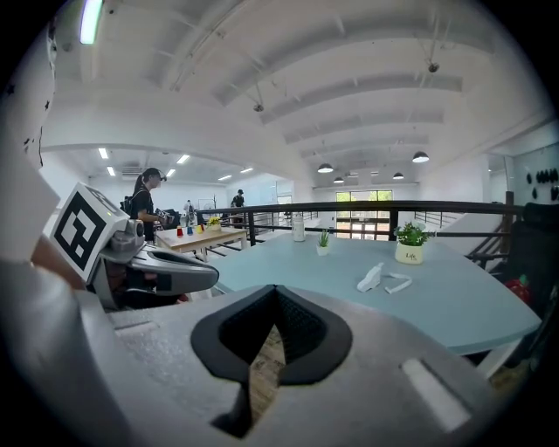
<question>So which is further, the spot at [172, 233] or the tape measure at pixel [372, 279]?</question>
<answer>The spot at [172, 233] is the farther one.</answer>
